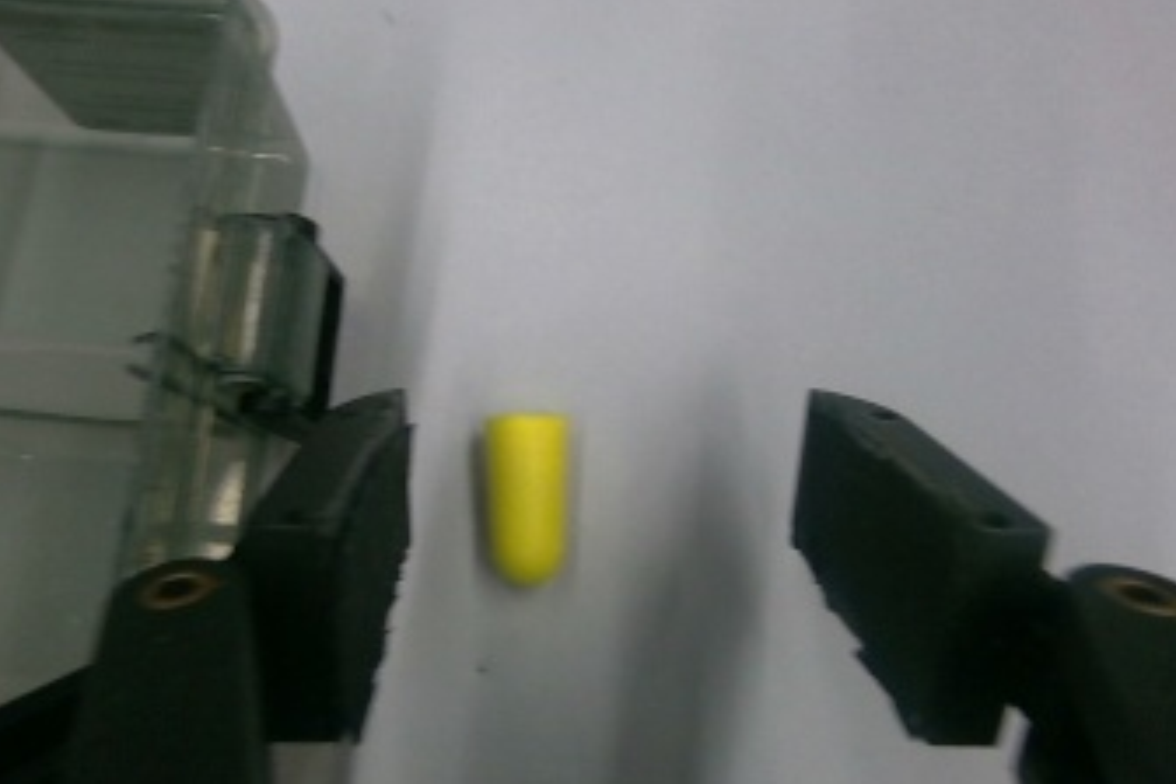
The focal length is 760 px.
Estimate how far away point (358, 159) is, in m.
0.132
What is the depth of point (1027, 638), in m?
0.066
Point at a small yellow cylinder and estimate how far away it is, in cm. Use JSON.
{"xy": [526, 439], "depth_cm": 11.0}
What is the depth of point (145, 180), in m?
0.128
